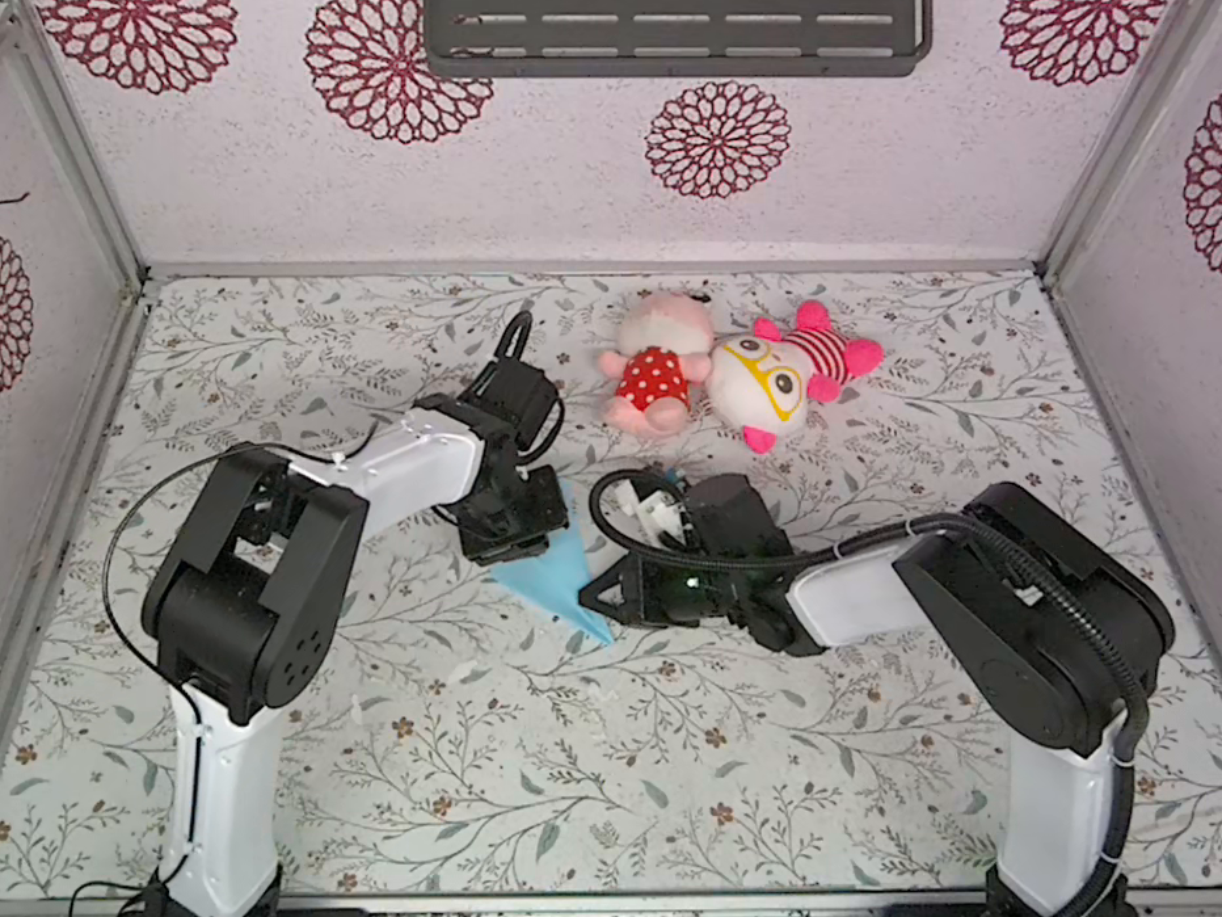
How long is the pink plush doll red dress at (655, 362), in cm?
17.5
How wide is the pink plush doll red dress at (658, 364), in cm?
10.6
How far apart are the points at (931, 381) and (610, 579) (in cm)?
47.2
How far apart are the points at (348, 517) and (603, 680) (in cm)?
45.0
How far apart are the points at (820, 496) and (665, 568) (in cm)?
24.2
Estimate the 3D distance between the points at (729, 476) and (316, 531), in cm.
40.1
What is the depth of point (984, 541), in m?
0.593
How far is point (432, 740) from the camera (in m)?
0.867
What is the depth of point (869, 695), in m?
0.896
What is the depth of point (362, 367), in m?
1.142
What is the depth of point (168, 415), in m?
1.099
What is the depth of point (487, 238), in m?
1.259
